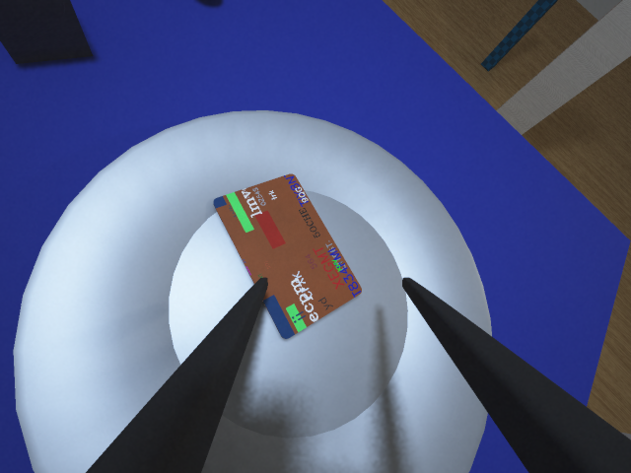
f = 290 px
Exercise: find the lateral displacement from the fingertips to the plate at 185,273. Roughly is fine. Left: 7 centimeters
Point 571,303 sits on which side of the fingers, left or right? Right
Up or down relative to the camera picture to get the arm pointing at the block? Up
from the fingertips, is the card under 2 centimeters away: No
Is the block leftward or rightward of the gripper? Left
